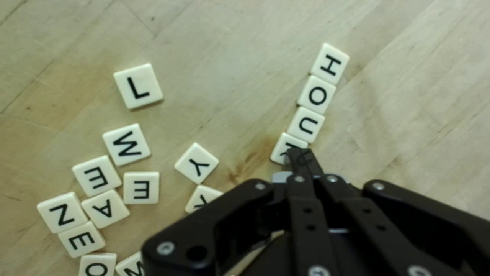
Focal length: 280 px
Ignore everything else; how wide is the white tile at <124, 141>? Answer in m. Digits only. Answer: 0.019
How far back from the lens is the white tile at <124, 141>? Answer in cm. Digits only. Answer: 14.7
